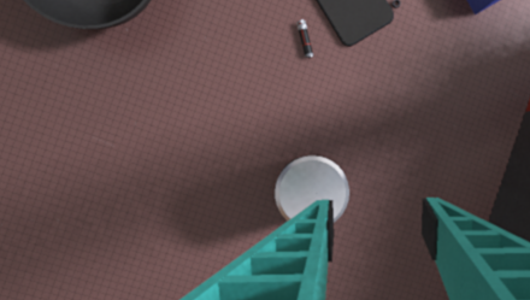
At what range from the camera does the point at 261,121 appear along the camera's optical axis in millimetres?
519

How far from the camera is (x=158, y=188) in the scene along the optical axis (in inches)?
20.64

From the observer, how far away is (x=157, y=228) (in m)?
0.523

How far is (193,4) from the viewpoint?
1.728 feet

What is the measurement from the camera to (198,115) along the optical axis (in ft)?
1.717

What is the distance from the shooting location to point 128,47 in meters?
0.530

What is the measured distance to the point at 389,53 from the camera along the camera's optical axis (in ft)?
1.676

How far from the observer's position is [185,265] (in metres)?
0.520

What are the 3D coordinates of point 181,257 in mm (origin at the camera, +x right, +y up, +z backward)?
(-96, -131, -521)
